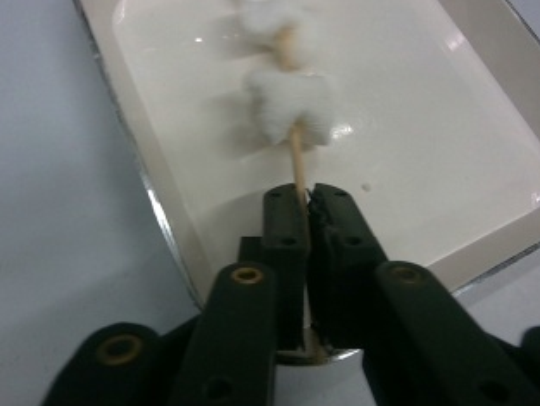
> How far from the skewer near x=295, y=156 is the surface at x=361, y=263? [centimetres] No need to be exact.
4 centimetres
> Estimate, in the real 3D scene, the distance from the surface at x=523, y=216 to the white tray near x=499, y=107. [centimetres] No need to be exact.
4 centimetres
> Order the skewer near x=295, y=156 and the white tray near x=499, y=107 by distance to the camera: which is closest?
the skewer
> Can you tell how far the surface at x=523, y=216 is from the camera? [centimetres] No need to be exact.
13 centimetres
